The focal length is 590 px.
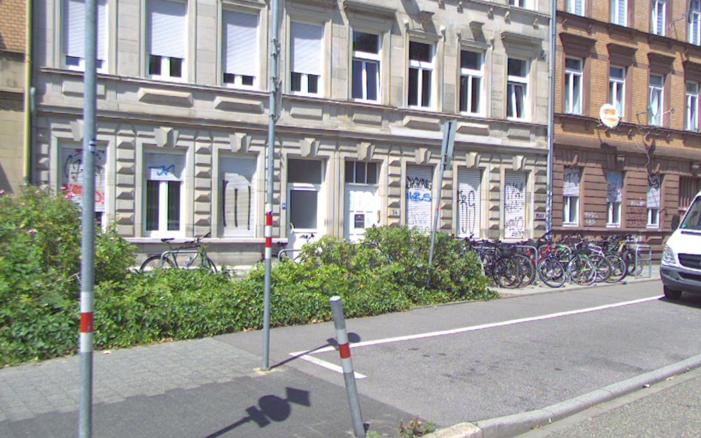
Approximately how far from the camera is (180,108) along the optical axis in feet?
48.2

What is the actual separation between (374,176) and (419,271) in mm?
7149

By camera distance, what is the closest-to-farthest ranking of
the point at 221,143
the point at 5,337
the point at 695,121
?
the point at 5,337 < the point at 221,143 < the point at 695,121

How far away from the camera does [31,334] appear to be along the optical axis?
5911mm

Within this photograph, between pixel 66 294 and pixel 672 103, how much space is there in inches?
886

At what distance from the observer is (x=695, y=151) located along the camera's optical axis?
23.3 metres

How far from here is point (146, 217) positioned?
15074 mm

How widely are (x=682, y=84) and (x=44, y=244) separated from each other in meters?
23.0

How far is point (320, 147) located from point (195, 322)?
32.1 feet

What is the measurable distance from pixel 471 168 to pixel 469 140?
0.95m

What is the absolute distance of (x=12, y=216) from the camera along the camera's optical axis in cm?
764

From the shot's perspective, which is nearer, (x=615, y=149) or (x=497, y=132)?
(x=497, y=132)

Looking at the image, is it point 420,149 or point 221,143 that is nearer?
point 221,143

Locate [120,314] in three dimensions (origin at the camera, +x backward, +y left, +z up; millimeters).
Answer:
(-6638, 2584, -1035)

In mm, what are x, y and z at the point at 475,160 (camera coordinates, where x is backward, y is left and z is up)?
(-18448, -3882, 1738)

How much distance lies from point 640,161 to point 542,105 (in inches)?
199

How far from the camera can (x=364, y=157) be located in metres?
16.8

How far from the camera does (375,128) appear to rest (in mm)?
16960

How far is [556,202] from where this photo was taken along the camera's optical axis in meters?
20.0

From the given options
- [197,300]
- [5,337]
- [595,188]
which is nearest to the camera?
[5,337]

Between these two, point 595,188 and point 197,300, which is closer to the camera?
point 197,300

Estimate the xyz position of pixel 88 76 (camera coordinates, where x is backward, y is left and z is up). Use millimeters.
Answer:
(-2970, 1310, 686)

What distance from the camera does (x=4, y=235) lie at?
27.1ft
